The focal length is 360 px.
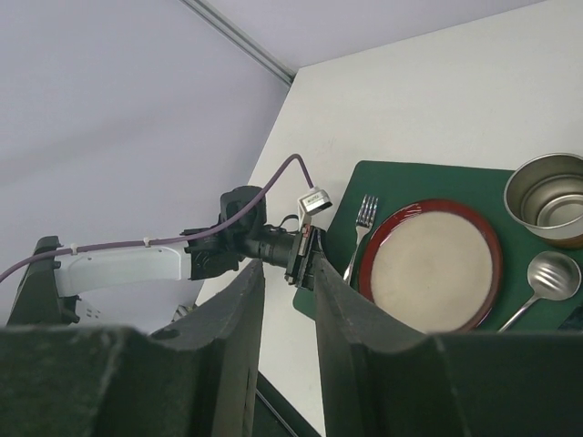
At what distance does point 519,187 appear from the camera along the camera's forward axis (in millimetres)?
364

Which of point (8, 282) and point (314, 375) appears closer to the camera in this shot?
point (314, 375)

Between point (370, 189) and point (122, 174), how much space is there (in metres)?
0.591

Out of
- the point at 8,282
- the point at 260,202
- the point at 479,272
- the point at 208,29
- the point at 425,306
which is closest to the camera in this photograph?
the point at 479,272

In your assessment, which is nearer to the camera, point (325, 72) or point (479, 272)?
point (479, 272)

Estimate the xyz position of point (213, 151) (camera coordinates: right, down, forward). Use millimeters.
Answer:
(-214, -194, 965)

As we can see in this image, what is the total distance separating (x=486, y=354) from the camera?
0.107 ft

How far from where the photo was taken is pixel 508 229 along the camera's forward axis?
0.421 metres

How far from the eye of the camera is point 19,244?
2.482ft

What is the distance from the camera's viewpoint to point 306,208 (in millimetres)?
557

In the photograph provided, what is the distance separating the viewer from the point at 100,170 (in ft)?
2.680

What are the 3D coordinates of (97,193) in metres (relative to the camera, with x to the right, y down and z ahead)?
(-0.454, -0.069, 0.824)

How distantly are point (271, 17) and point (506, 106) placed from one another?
1.864 feet

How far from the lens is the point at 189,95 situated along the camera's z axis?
897mm

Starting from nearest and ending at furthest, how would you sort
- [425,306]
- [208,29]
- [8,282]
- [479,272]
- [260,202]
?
[479,272]
[425,306]
[260,202]
[8,282]
[208,29]

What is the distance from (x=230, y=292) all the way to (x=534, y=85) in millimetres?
533

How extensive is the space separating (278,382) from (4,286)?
2.003 ft

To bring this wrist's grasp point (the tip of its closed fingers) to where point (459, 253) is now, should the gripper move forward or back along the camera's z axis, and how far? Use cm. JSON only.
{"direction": "forward", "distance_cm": 29.6}

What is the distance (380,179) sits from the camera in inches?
23.75

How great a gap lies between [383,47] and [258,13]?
0.305m

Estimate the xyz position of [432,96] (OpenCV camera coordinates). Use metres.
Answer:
(0.232, -0.209, 0.586)

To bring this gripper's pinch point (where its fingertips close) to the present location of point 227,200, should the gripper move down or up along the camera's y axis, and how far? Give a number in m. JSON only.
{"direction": "up", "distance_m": 0.052}

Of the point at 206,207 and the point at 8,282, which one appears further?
the point at 206,207

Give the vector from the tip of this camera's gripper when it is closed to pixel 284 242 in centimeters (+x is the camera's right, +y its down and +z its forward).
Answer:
(-1.1, 1.3, 41.7)

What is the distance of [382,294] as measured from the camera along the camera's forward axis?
508 millimetres

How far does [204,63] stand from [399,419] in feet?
3.253

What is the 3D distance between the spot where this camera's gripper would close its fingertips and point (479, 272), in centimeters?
35.3
